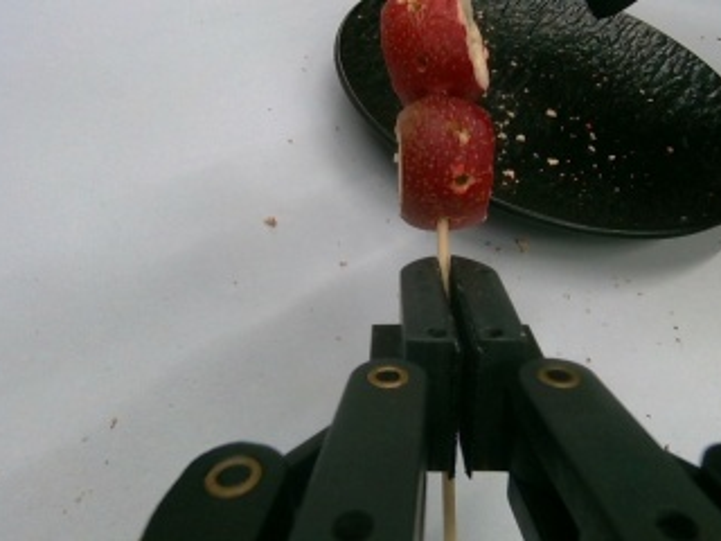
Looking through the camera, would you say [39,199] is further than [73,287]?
Yes

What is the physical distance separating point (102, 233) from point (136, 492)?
0.090 metres

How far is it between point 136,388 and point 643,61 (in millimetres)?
297

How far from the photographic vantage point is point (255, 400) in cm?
14.4

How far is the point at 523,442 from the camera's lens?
6.9 cm

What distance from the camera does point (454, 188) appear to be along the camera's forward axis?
8.9cm

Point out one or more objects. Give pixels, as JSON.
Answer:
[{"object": "skewer", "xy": [442, 244]}]

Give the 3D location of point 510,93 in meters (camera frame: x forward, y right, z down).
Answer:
(0.240, 0.075, -0.089)

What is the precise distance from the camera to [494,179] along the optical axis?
0.620 feet

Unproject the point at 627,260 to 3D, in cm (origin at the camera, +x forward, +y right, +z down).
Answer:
(19.2, 10.9, -0.4)

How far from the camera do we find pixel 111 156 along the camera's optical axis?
19.8 cm

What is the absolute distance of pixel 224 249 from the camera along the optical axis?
176mm

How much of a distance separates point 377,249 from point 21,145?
14.3 centimetres

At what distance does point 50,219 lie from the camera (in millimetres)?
177

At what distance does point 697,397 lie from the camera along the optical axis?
157 millimetres

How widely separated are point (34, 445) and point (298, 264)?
8.9 cm

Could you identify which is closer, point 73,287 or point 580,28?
point 73,287

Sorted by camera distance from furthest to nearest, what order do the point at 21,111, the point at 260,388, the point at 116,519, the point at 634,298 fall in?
the point at 21,111
the point at 634,298
the point at 260,388
the point at 116,519
